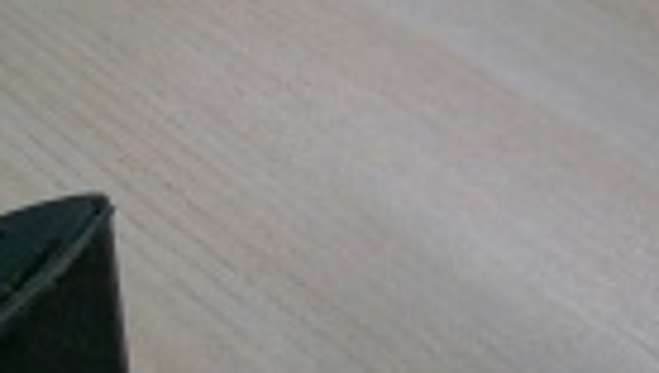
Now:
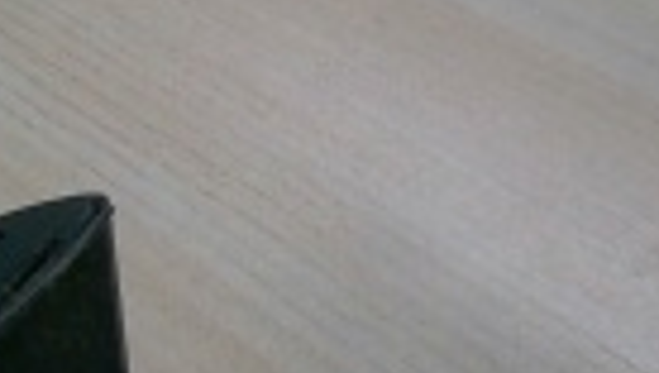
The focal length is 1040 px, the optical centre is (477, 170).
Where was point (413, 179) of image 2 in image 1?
[541, 331]
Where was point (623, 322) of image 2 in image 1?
out of view
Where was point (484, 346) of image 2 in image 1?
out of view
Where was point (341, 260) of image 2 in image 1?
out of view
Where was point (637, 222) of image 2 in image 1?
out of view
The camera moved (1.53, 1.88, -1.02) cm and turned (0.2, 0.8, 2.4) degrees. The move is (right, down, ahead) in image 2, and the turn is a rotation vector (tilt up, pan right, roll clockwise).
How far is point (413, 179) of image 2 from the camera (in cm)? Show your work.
In image 1: (541, 331)
Lens distortion: small
Without the rotation = (541, 331) rotated by (-0.2, -0.8, -2.4) degrees = (533, 332)
Disparity in y = 332 − 179 = 153 px
Pixels from centre = 332 − 170 = 162 px
Depth = (focal length × move down − pixels from centre × move ahead) / disparity = (1040 × 1.88 − 162 × (-1.02)) / 153 = (1955.2 − (-165.24)) / 153 = 2120.44 / 153 = 13.9 cm
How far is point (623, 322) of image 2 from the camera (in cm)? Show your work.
In image 1: out of view, so can't triangulate
Depth by eye ≈ 12.2 cm
